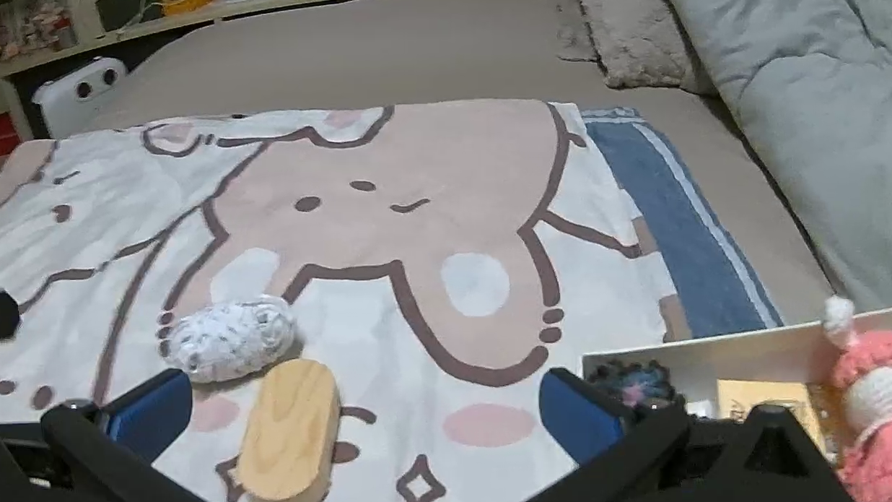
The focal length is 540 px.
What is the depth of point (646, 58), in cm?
59.6
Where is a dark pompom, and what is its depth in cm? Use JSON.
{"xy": [633, 382], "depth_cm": 20.3}
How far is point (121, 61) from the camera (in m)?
1.107
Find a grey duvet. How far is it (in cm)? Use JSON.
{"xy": [792, 28], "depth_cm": 40.1}
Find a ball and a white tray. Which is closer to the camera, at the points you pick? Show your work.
Ball: pixel (229, 339), depth ≈ 30.2 cm
White tray: pixel (756, 339), depth ≈ 21.6 cm
Comparison: 21.6 < 30.2
Closer: white tray
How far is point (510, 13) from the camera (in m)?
0.832
